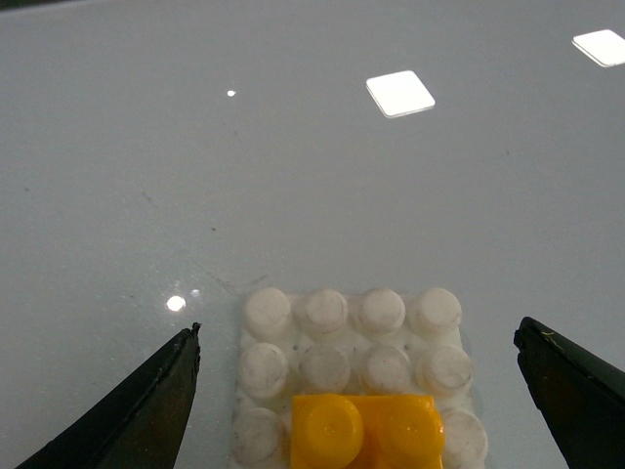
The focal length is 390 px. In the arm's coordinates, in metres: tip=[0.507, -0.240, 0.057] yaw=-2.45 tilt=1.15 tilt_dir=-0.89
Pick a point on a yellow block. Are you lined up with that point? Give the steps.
Yellow block: pixel (361, 430)
Where the gripper would land if lowered straight down: (325, 391)
Offset right in the image ≈ 0.014 m
Offset up in the image ≈ -0.014 m
Image right, in the arm's axes = (cos(yaw), sin(yaw)) = (cos(-2.45), sin(-2.45)) = (-0.770, -0.638)
Image up, in the arm's axes = (-sin(yaw), cos(yaw)) = (0.638, -0.770)
Move = offset right · image right + offset up · image up = 0.014 · (-0.770, -0.638) + (-0.014) · (0.638, -0.770) = (-0.020, 0.002) m
Goal = tip + move = (0.507, -0.240) + (-0.020, 0.002) = (0.487, -0.238) m
Distance to move = √((-0.020)² + 0.002²) = 0.02010 m
Lined up (within 0.02 m)? 0.02010 ≥ 0.02, so no
